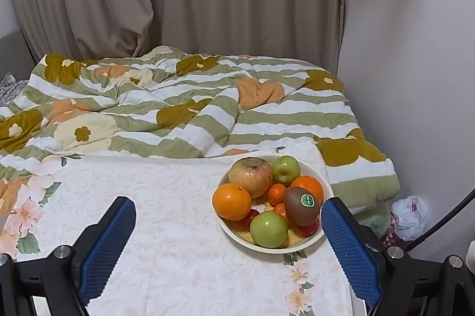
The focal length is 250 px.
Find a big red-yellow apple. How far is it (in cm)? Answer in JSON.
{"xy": [251, 176], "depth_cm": 37.6}
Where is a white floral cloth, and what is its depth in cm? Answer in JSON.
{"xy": [186, 281], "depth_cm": 30.5}
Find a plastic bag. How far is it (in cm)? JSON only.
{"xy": [409, 217], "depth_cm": 61.5}
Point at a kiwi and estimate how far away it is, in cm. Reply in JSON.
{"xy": [302, 206], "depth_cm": 32.0}
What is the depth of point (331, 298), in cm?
26.7
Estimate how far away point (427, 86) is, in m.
0.601
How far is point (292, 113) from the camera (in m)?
0.924
